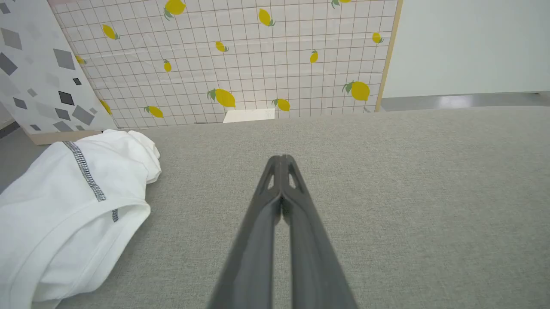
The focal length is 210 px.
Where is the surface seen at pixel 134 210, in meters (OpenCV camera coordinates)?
(-0.154, 0.071, 0.228)

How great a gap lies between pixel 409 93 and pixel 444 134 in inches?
35.29

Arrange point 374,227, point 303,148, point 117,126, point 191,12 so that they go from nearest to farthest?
1. point 374,227
2. point 303,148
3. point 191,12
4. point 117,126

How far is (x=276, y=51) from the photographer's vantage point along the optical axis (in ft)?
2.68

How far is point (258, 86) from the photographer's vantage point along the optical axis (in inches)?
35.58

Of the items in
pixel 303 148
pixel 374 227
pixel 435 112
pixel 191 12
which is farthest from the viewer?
pixel 191 12

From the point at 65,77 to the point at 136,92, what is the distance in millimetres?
298

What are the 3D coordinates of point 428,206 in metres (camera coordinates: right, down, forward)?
(0.180, 0.071, 0.239)

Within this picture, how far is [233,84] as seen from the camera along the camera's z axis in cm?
90.0

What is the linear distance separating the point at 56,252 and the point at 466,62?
1.49 meters

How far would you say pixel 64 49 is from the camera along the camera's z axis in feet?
2.62

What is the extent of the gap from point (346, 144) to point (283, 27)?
613mm

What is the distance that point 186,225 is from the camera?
0.25 meters

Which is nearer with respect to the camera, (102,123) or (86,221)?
(86,221)

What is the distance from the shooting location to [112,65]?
2.781 feet

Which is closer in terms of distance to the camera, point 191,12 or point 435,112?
point 435,112

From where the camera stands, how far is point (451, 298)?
0.560 ft

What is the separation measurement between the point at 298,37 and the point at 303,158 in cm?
63.2

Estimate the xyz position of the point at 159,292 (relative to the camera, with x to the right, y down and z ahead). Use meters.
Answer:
(-0.108, 0.139, 0.193)

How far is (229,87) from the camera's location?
2.985 ft

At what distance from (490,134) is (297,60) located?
2.144 feet

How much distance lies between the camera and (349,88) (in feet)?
2.96

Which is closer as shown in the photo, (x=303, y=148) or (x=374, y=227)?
(x=374, y=227)
